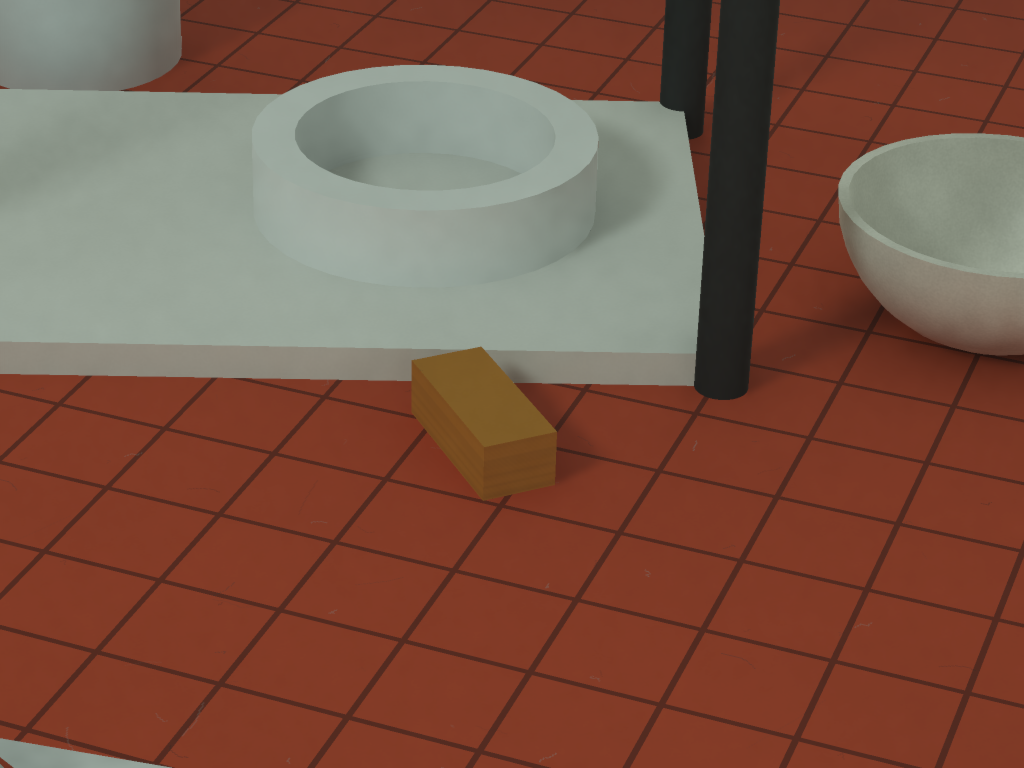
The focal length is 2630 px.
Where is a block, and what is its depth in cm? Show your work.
Location: (483, 423)
Endpoints: (445, 453), (521, 392)
Span in pixels = √((521 − 445)² + (453 − 392)²) = 97 px
Physical span ≈ 2.5 cm
Depth = focal length × physical span / span in pixels = 2630 × 2.5 / 97 = 67.8 cm
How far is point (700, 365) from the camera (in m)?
0.704
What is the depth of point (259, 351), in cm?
70.4
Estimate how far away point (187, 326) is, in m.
0.712
